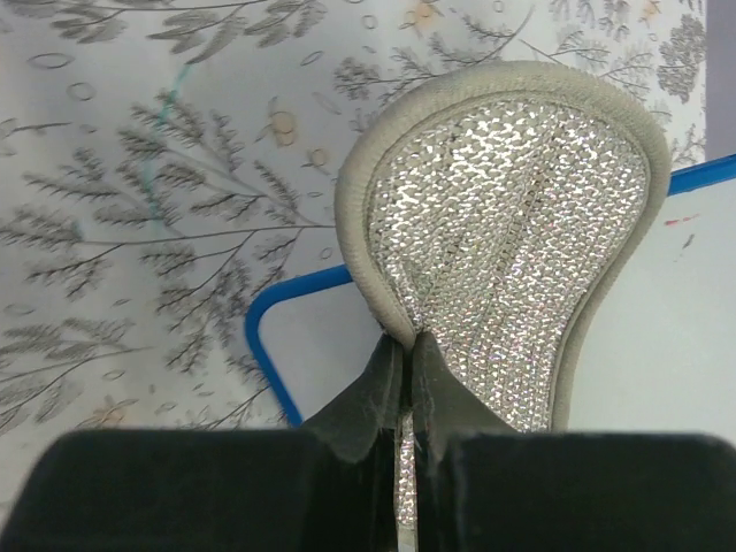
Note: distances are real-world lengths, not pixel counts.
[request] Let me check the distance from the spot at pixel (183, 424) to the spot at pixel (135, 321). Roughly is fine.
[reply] Approx. 5 cm
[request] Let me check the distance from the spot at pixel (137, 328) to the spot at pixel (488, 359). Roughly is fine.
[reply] Approx. 13 cm
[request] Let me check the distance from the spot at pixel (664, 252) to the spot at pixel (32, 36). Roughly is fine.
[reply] Approx. 21 cm
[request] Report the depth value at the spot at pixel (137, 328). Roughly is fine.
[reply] Approx. 19 cm
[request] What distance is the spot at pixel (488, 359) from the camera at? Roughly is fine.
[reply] Approx. 15 cm
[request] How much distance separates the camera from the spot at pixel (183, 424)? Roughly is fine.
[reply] Approx. 20 cm
